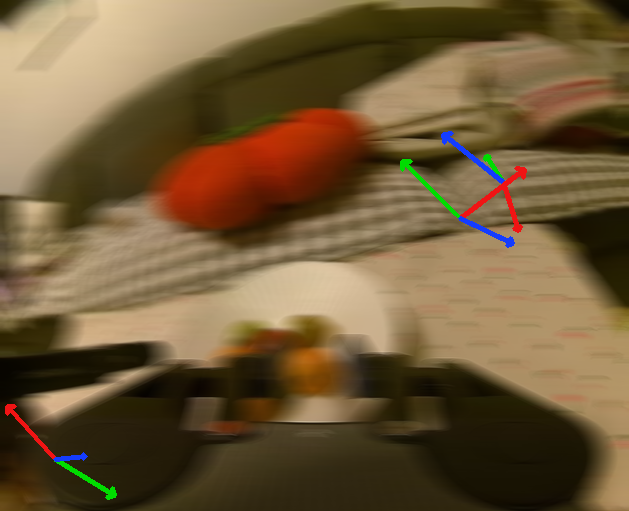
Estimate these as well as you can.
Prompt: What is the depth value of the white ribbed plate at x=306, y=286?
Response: Around 30 centimeters.

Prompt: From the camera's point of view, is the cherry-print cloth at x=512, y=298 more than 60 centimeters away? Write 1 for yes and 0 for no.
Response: 0

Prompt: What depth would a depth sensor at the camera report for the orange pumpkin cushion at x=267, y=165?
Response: Around 34 centimeters.

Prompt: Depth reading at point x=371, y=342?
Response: Around 22 centimeters.

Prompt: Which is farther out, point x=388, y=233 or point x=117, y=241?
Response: Point x=117, y=241.

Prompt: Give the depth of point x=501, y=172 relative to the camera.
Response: Around 34 centimeters.

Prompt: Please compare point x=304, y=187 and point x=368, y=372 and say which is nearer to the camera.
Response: Point x=368, y=372.

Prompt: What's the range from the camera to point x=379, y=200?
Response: Around 38 centimeters.

